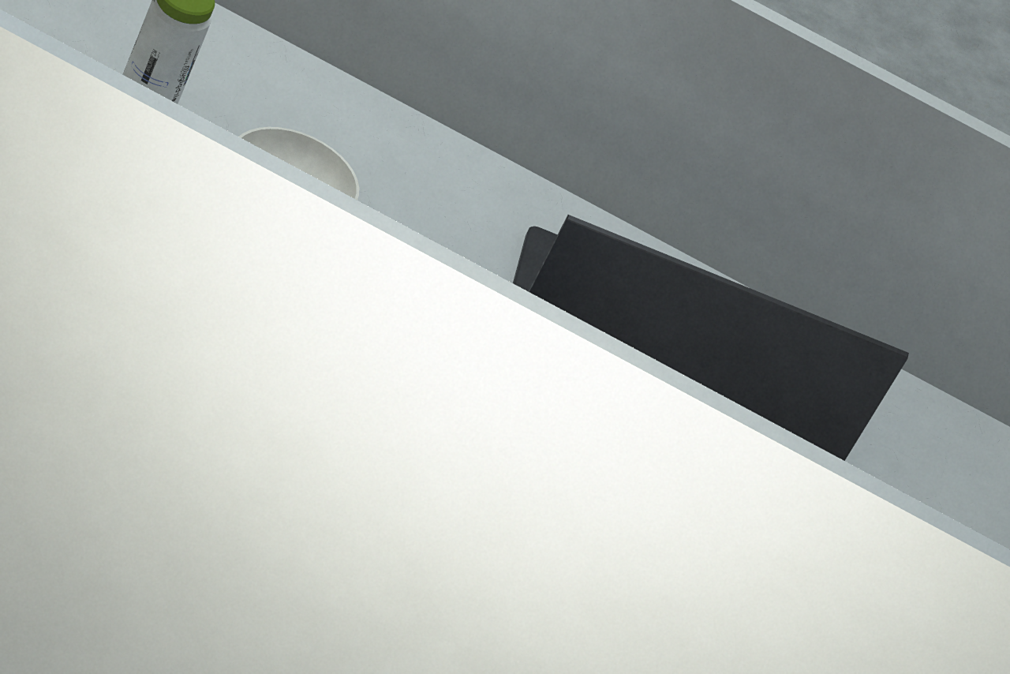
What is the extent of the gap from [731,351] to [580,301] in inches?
5.93

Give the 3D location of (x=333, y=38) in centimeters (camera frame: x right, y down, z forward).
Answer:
(-18.1, -31.4, 461.1)

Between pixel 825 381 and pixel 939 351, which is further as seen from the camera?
pixel 939 351

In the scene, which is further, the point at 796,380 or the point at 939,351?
the point at 939,351

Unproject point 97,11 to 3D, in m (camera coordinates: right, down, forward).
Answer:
(-0.411, -0.328, 4.417)

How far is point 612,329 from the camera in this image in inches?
163.35

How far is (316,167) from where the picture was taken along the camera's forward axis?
4325mm

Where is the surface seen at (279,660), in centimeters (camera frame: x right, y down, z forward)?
(-19.0, 27.2, 368.6)

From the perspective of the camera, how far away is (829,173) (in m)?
4.499

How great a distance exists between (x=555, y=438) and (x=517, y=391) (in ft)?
0.161

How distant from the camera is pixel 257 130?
4299mm

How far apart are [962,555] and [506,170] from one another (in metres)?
1.176

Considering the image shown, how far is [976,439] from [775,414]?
0.324 metres

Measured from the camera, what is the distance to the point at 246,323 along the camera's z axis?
3.509 meters

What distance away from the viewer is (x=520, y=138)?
460.0 cm

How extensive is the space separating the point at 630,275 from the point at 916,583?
0.743 m

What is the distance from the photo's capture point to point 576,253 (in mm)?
4092

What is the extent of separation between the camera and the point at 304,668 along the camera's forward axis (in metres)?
3.682

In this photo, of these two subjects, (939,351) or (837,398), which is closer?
(837,398)

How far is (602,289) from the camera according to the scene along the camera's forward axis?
411.6 centimetres

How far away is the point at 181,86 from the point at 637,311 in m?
0.525
